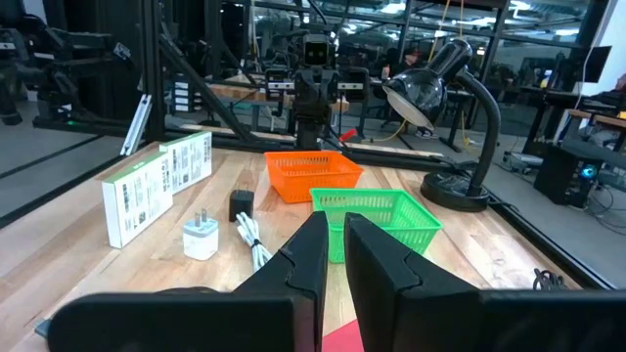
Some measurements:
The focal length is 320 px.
proximity winner the orange basket vs the white charger block at x=201, y=233 = white charger block
distance camera to the black adapter-like block at x=242, y=197 (millimetres) = 455
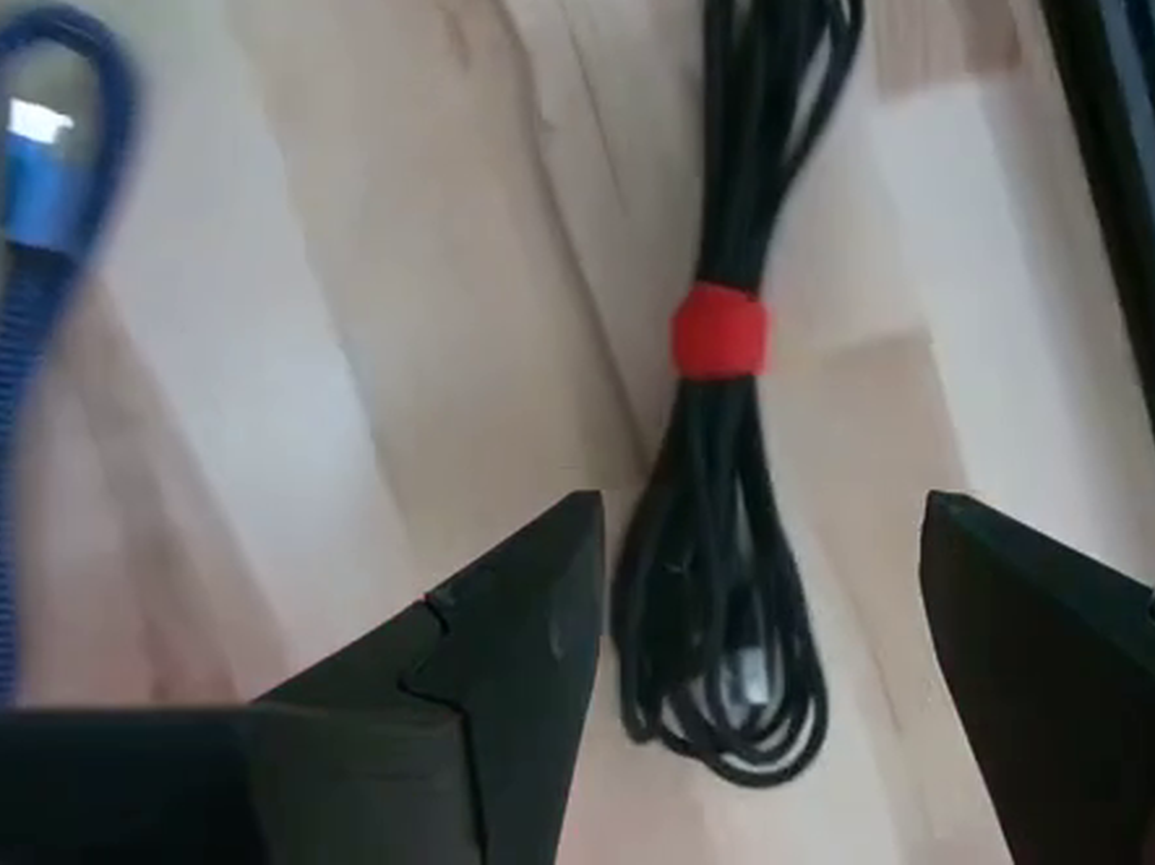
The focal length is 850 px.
distance camera to the red strap (millimetres) = 178
